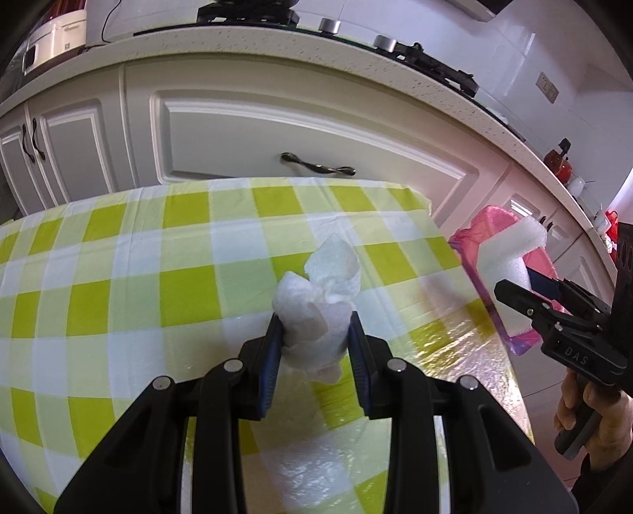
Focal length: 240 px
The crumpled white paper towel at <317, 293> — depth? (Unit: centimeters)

11.4cm

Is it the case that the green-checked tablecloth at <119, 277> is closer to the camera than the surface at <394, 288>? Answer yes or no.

yes

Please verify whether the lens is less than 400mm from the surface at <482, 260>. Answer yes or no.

yes

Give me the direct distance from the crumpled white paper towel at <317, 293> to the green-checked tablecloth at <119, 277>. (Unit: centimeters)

20.4cm

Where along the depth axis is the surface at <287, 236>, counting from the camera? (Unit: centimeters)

26.6cm

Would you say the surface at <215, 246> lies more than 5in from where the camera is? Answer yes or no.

yes

